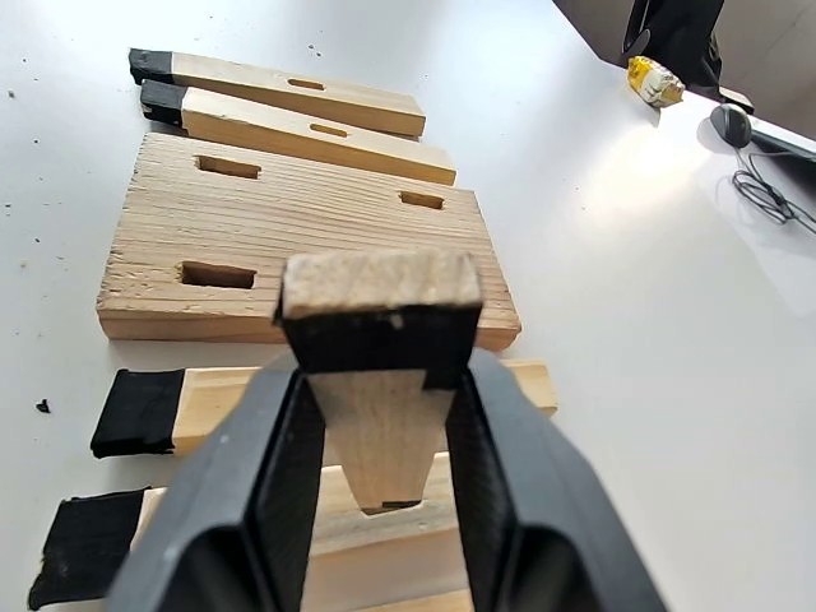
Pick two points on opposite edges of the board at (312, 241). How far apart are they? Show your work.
True size ~ 22.0 cm
Opposite edges: (114, 235), (492, 247)
Apparent size = sqrt((492 - 114)**2 + (247 - 235)**2) = 378 px
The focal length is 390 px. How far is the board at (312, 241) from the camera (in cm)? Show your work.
Depth = focal length * true size / apparent size = 390 * 22.0 / 378 = 22.7 cm
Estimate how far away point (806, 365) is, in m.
0.36
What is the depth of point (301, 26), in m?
0.39
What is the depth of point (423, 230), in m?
0.26
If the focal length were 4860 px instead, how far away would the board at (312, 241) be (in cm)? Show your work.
Depth = focal length * true size / apparent size = 4860 * 22.0 / 378 = 282.9 cm
